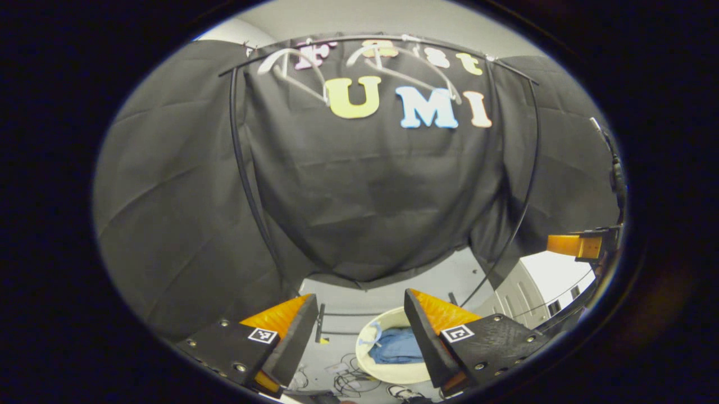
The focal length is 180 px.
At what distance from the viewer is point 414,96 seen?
755 millimetres

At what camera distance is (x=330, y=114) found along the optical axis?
2.675 ft

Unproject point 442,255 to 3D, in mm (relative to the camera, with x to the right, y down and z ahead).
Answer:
(652, 445, 1236)

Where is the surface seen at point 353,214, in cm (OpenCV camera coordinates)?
(-2.8, 6.2, 104.1)

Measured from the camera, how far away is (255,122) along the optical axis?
811mm

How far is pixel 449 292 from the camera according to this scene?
977 millimetres

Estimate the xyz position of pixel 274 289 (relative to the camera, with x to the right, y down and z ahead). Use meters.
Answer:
(-0.544, 0.618, 0.948)

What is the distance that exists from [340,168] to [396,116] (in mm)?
441

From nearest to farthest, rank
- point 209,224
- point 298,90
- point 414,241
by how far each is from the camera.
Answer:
point 209,224 < point 298,90 < point 414,241

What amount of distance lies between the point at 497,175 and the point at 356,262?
3.916 ft

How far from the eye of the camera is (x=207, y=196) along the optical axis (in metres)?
0.594

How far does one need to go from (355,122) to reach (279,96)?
1.631ft

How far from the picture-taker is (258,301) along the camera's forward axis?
31.53 inches

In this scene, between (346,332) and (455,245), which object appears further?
(455,245)

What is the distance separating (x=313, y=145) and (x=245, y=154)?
0.394 m

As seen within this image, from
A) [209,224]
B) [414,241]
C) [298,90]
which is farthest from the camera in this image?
[414,241]

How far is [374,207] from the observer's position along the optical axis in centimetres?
102.8

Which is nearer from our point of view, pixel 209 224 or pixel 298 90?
pixel 209 224

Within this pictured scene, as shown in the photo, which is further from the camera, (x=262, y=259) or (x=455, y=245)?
(x=455, y=245)

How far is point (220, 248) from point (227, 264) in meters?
0.097

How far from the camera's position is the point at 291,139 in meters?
0.867

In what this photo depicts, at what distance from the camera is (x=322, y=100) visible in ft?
2.606

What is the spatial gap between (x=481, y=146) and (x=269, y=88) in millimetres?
1314
